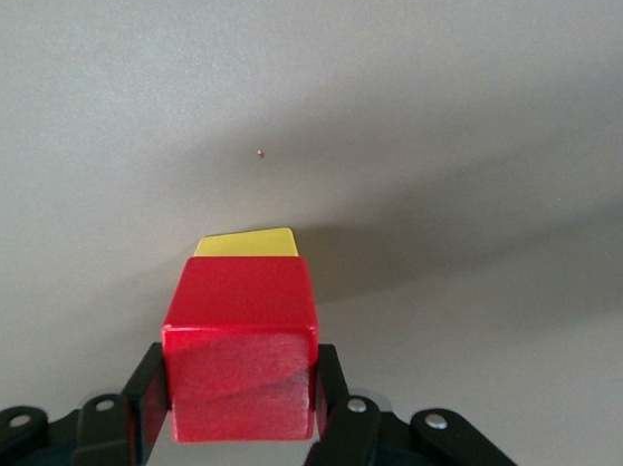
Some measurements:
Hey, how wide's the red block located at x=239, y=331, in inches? I'd estimate 2.0 inches.
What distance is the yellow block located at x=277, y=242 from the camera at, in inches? Its depth is about 8.5 inches.
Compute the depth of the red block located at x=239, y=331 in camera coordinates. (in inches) Approximately 5.4 inches.
